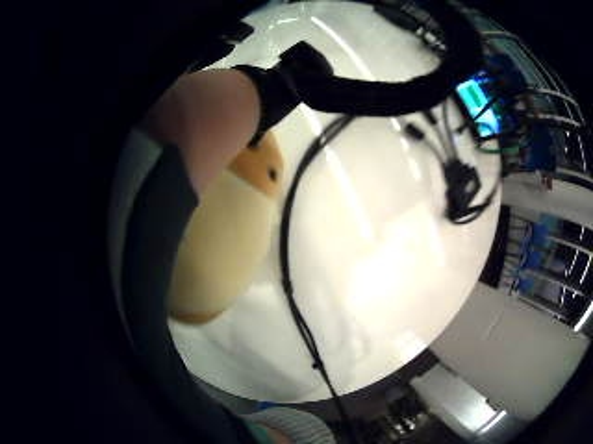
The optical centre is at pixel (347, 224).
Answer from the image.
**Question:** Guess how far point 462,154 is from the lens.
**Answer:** About 18.8 centimetres

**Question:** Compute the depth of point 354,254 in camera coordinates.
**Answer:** About 15.1 centimetres

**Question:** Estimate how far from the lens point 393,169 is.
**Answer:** About 15.2 centimetres

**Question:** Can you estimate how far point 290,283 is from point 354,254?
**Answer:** About 7.0 centimetres

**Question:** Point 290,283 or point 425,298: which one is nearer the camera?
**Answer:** Point 290,283

